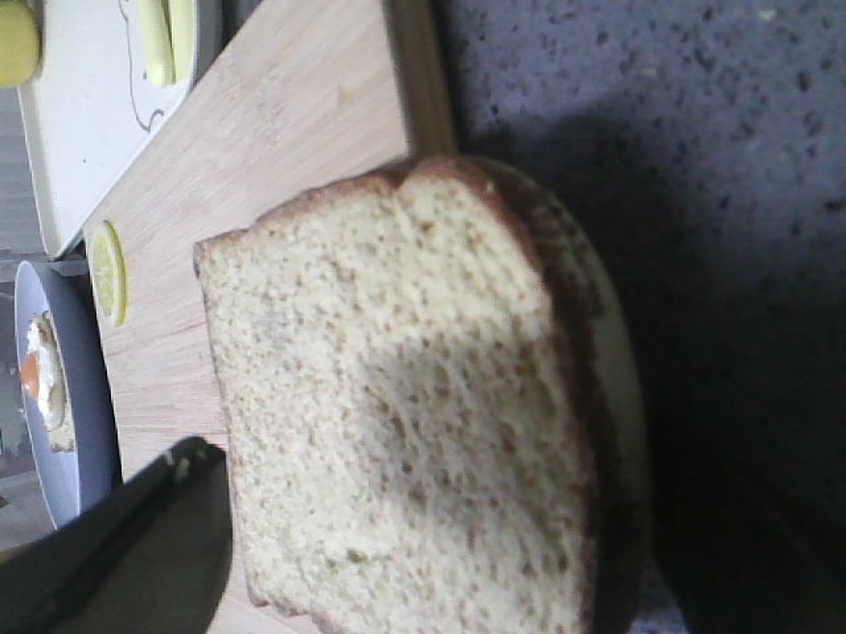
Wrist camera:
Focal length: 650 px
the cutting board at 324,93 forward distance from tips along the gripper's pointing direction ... 8.6 cm
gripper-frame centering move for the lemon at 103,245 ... 17.7 cm to the left and 2.6 cm down
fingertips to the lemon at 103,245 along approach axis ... 24.8 cm
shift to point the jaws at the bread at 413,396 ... 0.4 cm to the left and 0.8 cm up
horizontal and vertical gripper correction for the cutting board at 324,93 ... 2.9 cm to the left and 6.2 cm up
